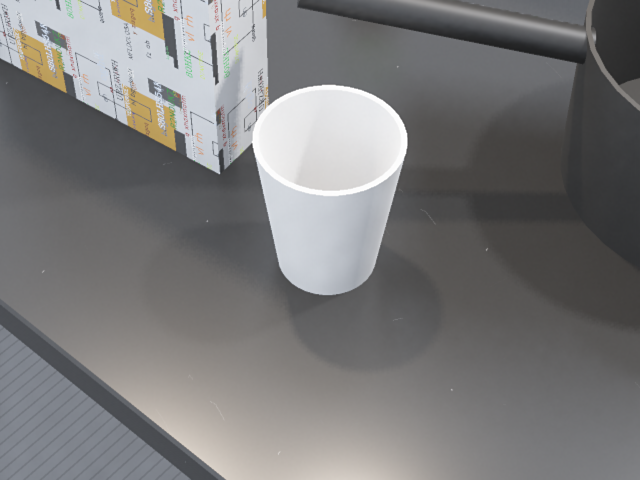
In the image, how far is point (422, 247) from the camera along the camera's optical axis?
78.2 cm

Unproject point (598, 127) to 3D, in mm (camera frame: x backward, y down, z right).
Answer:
(-740, -65, 161)

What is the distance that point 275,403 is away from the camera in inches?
27.86

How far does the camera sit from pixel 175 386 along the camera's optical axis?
2.343 ft

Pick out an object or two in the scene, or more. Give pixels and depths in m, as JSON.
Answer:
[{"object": "cup", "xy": [328, 158], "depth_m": 0.758}]

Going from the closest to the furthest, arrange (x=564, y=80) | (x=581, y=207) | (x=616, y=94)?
1. (x=616, y=94)
2. (x=581, y=207)
3. (x=564, y=80)

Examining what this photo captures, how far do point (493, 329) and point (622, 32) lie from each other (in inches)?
9.00

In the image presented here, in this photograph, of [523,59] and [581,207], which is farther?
[523,59]

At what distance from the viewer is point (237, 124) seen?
31.82 inches

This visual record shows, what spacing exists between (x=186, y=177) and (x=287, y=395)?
0.584ft

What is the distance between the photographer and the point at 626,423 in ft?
2.303

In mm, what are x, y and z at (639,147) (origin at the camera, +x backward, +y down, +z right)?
(-712, -51, 178)

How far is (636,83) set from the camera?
874 millimetres

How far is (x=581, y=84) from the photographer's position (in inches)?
29.74

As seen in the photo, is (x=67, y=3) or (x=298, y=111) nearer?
(x=298, y=111)

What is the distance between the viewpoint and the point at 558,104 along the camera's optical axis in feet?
2.839

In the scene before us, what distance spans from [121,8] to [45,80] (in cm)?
13.0

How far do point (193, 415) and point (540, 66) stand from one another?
36.3 cm
